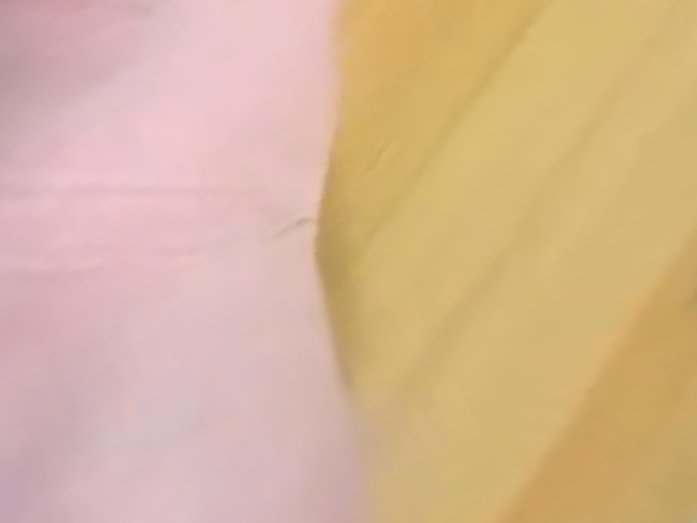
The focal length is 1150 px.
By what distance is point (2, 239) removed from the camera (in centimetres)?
12.6

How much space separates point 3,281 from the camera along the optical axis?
0.13 m

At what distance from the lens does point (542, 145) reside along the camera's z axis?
21.4 centimetres

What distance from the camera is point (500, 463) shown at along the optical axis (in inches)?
7.86

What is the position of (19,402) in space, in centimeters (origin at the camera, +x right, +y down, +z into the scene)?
(-3.6, 1.5, 12.6)

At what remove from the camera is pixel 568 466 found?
0.20 m

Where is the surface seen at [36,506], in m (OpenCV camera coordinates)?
(-0.033, 0.026, 0.125)

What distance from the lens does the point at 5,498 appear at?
0.12 metres

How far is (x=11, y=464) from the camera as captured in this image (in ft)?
0.41

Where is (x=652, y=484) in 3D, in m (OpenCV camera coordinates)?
(0.053, 0.038, 0.205)

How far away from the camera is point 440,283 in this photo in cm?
20.7

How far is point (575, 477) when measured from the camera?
20.2 centimetres
